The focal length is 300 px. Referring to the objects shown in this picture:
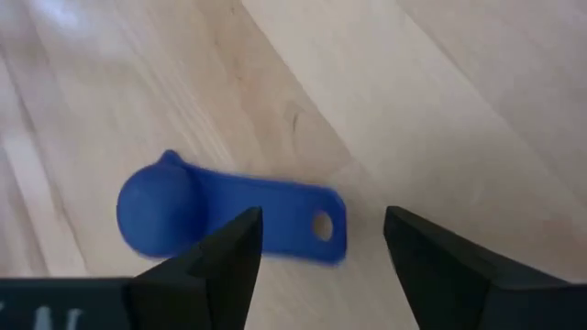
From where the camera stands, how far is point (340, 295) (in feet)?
0.377

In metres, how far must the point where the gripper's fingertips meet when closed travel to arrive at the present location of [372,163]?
0.027

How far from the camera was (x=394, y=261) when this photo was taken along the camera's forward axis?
9.8cm

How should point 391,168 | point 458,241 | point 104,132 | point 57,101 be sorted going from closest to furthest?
point 458,241 < point 391,168 < point 104,132 < point 57,101

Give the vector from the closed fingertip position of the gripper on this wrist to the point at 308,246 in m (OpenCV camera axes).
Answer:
(-0.005, 0.013, 0.008)

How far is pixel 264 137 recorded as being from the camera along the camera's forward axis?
0.129 m

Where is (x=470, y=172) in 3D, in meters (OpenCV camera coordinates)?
(0.056, 0.002, 0.094)

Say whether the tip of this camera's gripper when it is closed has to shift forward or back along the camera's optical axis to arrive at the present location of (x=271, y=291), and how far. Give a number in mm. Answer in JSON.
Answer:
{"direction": "forward", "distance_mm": 20}

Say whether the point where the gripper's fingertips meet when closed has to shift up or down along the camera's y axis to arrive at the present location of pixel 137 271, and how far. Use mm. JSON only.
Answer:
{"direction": "down", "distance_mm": 42}

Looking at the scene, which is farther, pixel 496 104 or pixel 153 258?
pixel 153 258

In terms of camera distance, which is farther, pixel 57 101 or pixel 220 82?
pixel 57 101

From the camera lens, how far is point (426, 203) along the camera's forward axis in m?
0.101

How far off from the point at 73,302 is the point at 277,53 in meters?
0.112

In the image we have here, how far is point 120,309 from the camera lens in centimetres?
3.6

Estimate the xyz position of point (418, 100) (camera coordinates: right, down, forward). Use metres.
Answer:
(0.042, -0.023, 0.101)

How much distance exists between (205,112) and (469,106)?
4.35 inches

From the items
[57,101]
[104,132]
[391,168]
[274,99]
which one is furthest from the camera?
[57,101]

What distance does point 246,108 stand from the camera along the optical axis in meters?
0.133

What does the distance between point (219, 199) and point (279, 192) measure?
1.21 inches

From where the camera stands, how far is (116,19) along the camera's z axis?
0.174 meters

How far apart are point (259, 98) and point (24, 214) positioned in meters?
0.228

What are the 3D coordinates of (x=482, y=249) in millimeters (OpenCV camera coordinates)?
(45, 20, 71)

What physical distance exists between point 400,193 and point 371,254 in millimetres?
25

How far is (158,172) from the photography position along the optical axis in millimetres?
135

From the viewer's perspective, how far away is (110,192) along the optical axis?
0.180m

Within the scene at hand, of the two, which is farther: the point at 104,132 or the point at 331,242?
the point at 104,132
